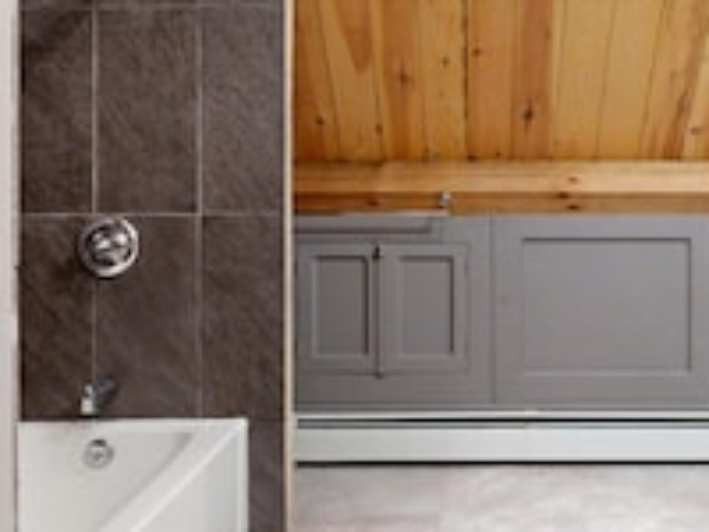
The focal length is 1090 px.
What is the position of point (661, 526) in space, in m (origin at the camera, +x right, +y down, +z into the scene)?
(1.09, 0.92, 3.87)

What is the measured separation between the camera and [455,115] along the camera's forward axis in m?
4.52

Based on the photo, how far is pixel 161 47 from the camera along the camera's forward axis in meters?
3.83

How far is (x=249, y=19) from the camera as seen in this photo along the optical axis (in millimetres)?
3766

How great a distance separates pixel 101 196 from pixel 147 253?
25cm

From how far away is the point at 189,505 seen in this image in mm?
3303

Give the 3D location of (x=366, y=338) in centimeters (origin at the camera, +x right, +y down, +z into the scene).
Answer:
(7, 30, 482)

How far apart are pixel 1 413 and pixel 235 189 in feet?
8.12

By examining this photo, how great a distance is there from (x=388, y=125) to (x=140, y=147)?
1.16m

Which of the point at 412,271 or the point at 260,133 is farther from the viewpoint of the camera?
the point at 412,271

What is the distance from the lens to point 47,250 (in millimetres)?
3938

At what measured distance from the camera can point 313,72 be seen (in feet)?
14.4

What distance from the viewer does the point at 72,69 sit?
3.88 m

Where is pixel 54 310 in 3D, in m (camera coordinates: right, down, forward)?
(-1.01, 0.14, 3.95)

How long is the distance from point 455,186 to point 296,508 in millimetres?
1467

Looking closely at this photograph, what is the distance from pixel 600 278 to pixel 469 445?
912mm

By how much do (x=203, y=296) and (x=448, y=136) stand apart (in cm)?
136

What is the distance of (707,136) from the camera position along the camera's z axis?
14.8ft

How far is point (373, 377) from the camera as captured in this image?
4.81 metres
